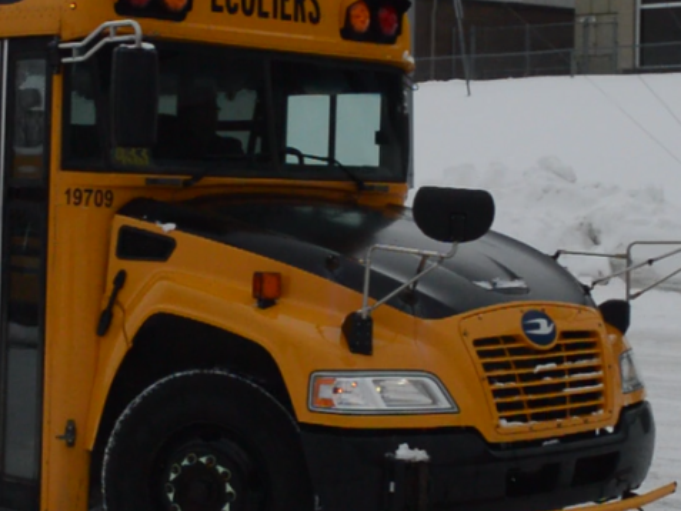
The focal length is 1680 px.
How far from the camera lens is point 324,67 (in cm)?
721

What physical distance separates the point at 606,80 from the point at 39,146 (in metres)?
30.5

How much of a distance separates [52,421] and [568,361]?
2.00m

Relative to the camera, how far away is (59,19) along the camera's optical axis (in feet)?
21.2

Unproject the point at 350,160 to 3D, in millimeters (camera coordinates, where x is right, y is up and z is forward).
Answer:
(42, 411, 7285)

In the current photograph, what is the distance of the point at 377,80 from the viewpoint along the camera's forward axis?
7.47 m

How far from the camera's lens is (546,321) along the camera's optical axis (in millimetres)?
6051

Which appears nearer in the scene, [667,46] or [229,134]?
[229,134]

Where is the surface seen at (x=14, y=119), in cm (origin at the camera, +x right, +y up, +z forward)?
(-130, 55, 666)

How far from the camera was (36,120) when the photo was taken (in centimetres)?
658

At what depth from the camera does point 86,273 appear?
21.1 feet

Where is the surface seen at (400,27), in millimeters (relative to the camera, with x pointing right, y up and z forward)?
(266, 1015, 7516)

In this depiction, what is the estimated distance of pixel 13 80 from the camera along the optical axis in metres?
6.65

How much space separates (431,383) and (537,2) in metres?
45.1

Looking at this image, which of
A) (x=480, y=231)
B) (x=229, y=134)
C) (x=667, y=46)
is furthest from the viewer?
(x=667, y=46)

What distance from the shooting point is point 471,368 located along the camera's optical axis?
227 inches

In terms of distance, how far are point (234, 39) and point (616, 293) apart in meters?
13.1

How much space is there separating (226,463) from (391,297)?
88 centimetres

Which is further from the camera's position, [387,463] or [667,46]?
[667,46]

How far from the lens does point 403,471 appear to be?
18.6ft

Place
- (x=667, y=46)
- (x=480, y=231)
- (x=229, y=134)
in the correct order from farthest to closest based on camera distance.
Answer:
(x=667, y=46), (x=229, y=134), (x=480, y=231)

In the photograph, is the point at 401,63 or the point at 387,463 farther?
the point at 401,63

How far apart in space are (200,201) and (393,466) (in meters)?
1.46
